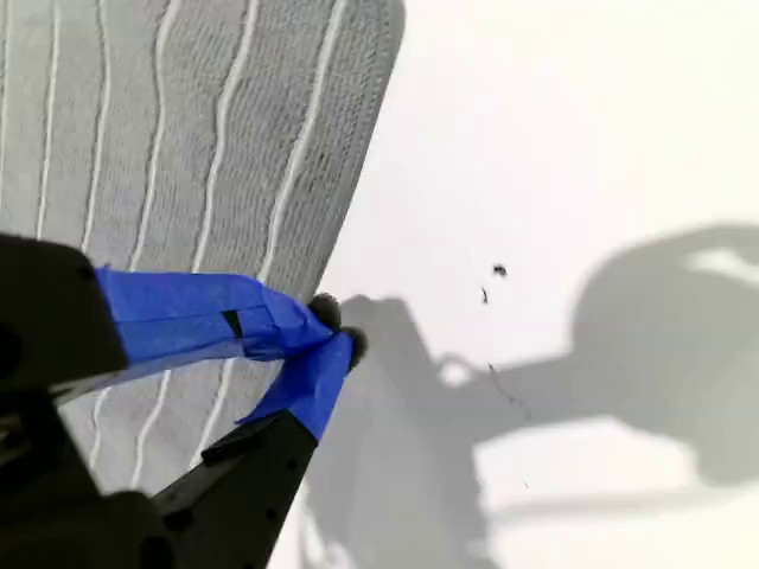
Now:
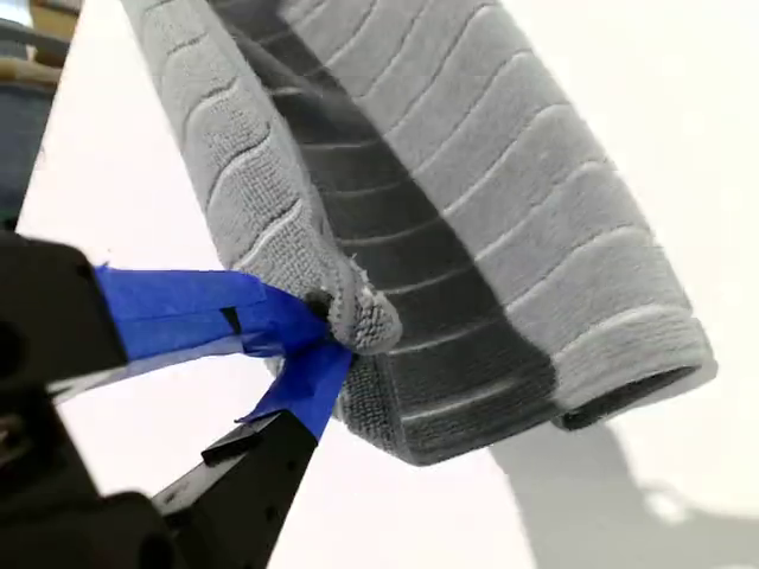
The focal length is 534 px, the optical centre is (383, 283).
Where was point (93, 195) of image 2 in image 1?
out of view
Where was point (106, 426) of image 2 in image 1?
out of view
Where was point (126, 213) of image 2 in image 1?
out of view
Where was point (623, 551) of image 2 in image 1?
out of view
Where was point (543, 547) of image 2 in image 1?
out of view
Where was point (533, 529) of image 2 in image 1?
out of view
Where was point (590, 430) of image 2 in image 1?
hidden
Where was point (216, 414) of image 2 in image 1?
out of view
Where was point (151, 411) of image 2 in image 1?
out of view
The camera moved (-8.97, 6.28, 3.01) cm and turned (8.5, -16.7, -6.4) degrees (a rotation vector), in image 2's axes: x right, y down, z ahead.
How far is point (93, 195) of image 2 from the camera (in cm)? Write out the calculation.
Match in image 1: out of view, so can't triangulate
Depth ≈ 41.0 cm
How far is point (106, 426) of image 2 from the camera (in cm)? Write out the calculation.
Match in image 1: out of view, so can't triangulate
Depth ≈ 37.9 cm
